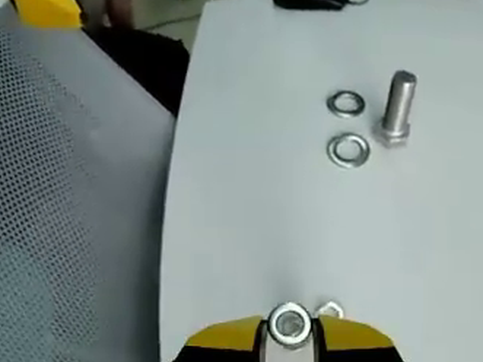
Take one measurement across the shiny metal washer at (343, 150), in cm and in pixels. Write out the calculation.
Actual size ≈ 3.6 cm
Endpoints: (327, 150), (369, 150)
Size in the image = 369 − 327 = 42 px
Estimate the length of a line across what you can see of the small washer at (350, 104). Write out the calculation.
Actual size ≈ 3.5 cm
Endpoints: (327, 104), (364, 104)
Size in the image = 364 − 327 = 37 px
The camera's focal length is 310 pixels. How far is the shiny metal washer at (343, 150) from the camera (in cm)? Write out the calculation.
Depth = focal length × actual size ÷ size in the image = 310 × 3.6 ÷ 42 = 26.6 cm
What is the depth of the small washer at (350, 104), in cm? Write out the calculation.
Depth = focal length × actual size ÷ size in the image = 310 × 3.5 ÷ 37 = 29.3 cm
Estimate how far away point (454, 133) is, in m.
0.25
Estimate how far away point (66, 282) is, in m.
0.16
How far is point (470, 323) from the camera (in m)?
0.17
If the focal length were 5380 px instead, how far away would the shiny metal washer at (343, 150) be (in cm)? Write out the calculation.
Depth = focal length × actual size ÷ size in the image = 5380 × 3.6 ÷ 42 = 461.1 cm
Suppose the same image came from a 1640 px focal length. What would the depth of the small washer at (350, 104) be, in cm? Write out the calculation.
Depth = focal length × actual size ÷ size in the image = 1640 × 3.5 ÷ 37 = 155.1 cm
